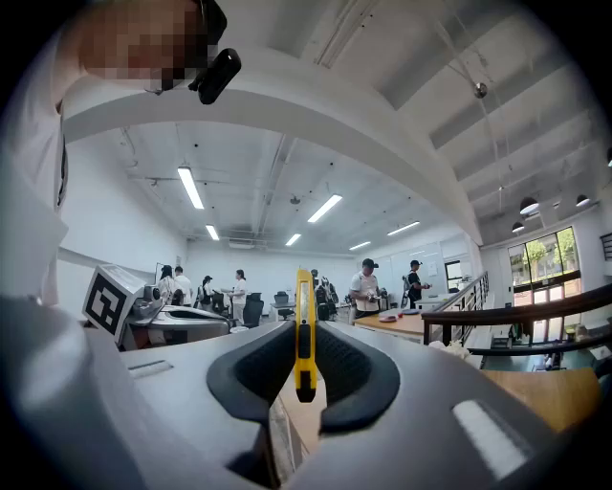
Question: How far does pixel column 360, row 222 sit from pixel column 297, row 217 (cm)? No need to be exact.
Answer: 254 cm.

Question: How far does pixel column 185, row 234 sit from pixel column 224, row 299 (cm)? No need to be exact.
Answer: 285 cm.

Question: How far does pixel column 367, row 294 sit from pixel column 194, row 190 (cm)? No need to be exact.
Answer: 342 cm.

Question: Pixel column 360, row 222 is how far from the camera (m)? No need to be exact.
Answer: 5.58 m.

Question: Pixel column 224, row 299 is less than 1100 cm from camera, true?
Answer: Yes.

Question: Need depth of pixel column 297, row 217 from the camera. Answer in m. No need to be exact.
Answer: 5.00 m.

